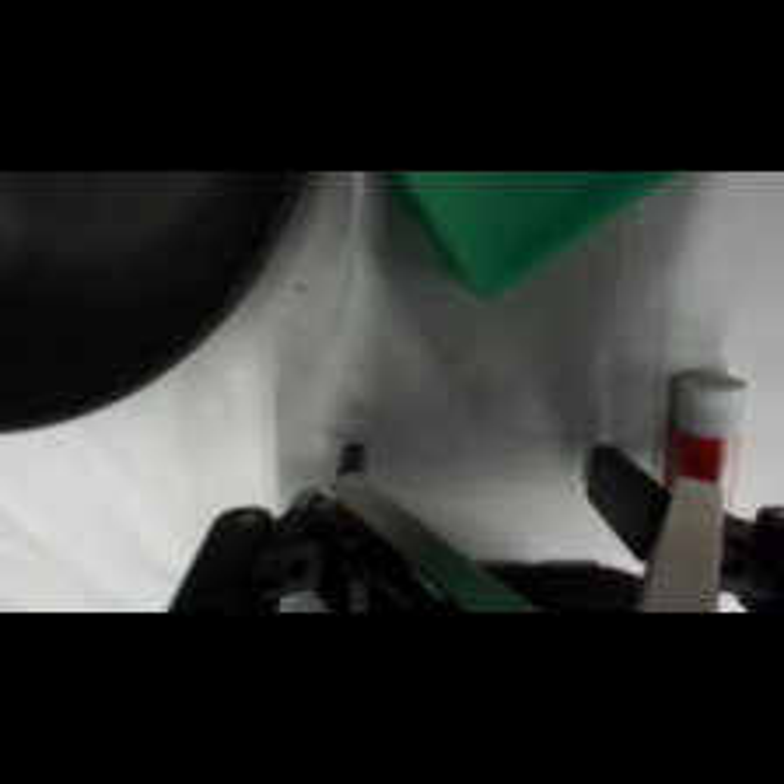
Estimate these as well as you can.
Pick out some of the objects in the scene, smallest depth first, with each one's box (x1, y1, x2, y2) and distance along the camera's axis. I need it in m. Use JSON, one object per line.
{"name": "green box", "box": [396, 172, 679, 298], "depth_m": 0.089}
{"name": "black pan", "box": [0, 172, 301, 430], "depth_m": 0.138}
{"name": "red and white bottle", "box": [668, 374, 746, 504], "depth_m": 0.145}

